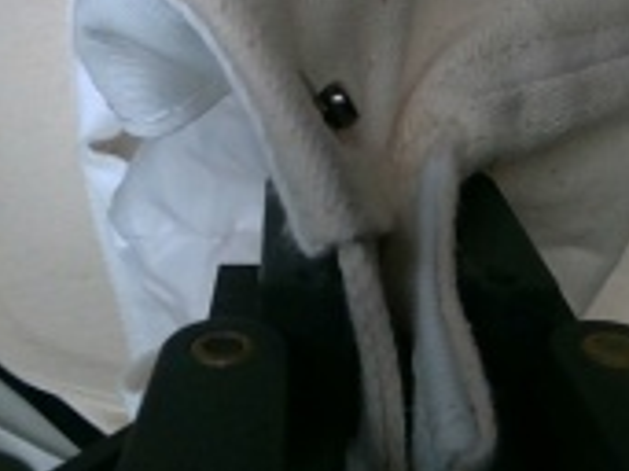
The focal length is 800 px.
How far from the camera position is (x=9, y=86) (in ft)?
0.926

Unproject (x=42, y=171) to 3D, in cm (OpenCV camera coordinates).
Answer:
(-9.9, -2.4, 28.9)

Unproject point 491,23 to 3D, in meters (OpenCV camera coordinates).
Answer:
(0.021, -0.025, 0.093)

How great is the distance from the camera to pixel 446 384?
0.074 metres

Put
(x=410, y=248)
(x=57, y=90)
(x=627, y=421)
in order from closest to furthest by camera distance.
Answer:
1. (x=627, y=421)
2. (x=410, y=248)
3. (x=57, y=90)

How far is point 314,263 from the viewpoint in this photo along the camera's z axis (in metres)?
0.081

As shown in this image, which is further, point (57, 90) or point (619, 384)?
point (57, 90)

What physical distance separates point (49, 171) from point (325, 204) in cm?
23.1

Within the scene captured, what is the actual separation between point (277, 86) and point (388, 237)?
0.066 feet

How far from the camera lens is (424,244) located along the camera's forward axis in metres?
0.082

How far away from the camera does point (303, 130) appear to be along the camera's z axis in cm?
7.9

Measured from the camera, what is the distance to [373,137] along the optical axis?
0.288ft

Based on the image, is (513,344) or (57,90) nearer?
(513,344)

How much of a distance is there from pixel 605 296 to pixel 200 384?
0.701ft

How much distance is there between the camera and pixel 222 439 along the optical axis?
6.3cm

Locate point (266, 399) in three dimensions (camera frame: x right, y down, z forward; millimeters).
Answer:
(-4, 14, 68)

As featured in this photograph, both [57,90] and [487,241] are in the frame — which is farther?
[57,90]

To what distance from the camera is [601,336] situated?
7.5 cm

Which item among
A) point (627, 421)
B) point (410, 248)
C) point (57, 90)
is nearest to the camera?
point (627, 421)

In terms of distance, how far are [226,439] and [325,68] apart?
1.63 inches

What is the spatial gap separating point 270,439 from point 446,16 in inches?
2.16

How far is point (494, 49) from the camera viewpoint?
9.3cm

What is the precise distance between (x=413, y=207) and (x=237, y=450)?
3.5cm
